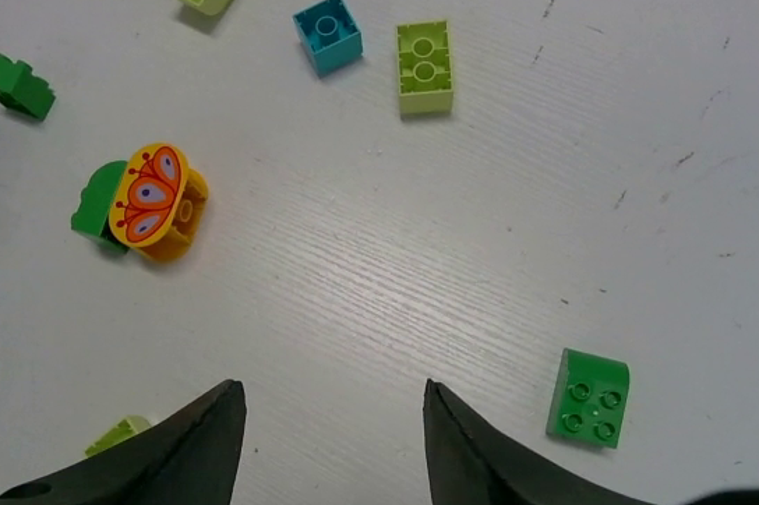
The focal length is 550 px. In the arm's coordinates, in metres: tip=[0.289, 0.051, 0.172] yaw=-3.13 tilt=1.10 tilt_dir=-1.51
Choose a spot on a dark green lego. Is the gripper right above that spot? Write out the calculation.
Dark green lego: pixel (91, 219)
Spot straight below the gripper: (371, 424)
Offset right in the picture ≈ -0.159 m
Offset up in the picture ≈ 0.114 m
Picture right, in the arm's axes = (cos(yaw), sin(yaw)) = (cos(-3.13), sin(-3.13)) = (-1.000, -0.012)
Picture up, in the arm's axes = (-sin(yaw), cos(yaw)) = (0.012, -1.000)
Move = offset right * picture right + offset up * picture up = -0.159 * (-1.000, -0.012) + 0.114 * (0.012, -1.000) = (0.160, -0.112) m
New position = tip + move = (0.289, 0.051) + (0.160, -0.112) = (0.449, -0.061) m
Distance to move = sqrt(0.160^2 + (-0.112)^2) = 0.195 m
Lined up (within 0.02 m)? 0.195 >= 0.02, so no
